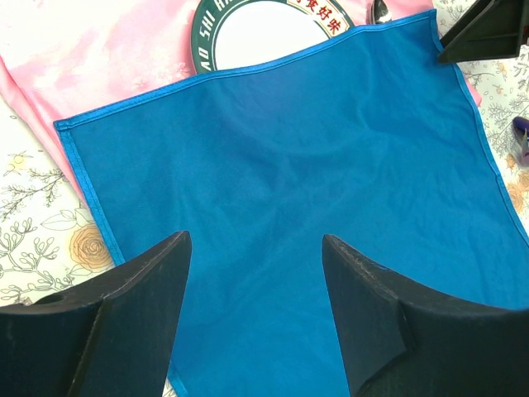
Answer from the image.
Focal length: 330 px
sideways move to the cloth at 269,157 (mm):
11 to the right
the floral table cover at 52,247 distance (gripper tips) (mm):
200
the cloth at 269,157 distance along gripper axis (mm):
158
